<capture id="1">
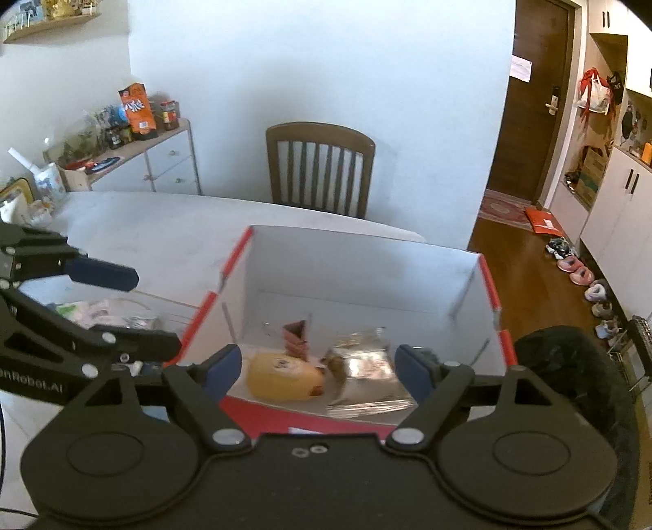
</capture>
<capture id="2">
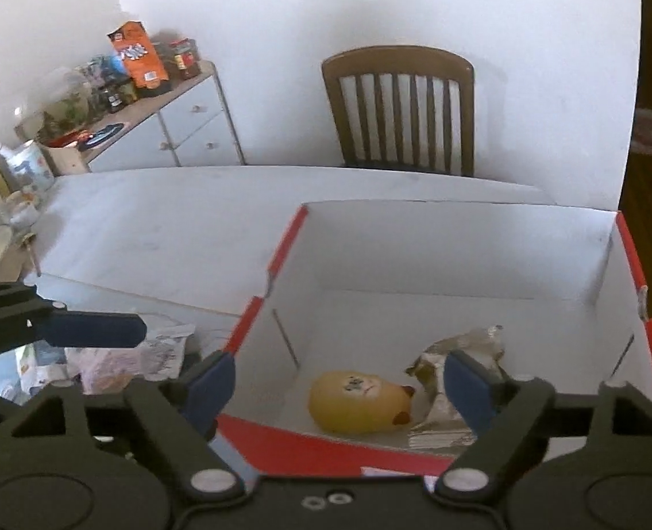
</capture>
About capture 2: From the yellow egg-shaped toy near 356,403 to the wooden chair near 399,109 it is 107 centimetres.
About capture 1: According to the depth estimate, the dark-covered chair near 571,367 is 32 centimetres from the camera.
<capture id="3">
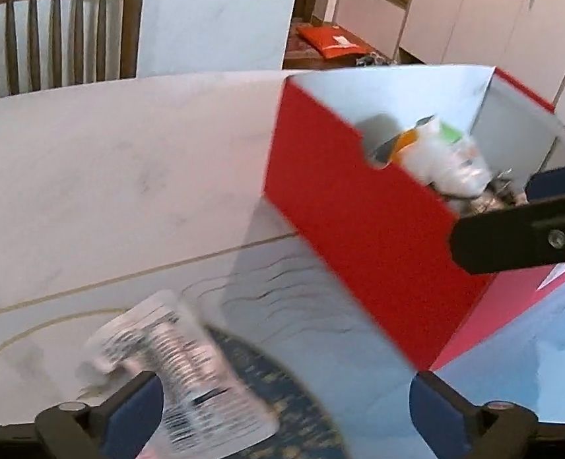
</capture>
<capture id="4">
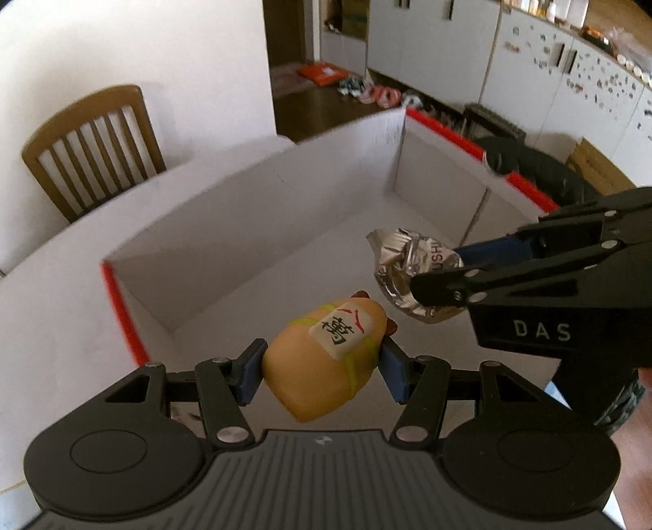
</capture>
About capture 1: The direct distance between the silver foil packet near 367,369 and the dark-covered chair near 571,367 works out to 34 centimetres.
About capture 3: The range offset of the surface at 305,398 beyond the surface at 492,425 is 19 centimetres.
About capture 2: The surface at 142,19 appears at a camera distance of 126 centimetres.
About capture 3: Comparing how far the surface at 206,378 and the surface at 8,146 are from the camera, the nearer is the surface at 206,378.
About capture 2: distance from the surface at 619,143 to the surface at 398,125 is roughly 68 centimetres
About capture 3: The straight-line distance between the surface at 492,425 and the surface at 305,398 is 20 centimetres.
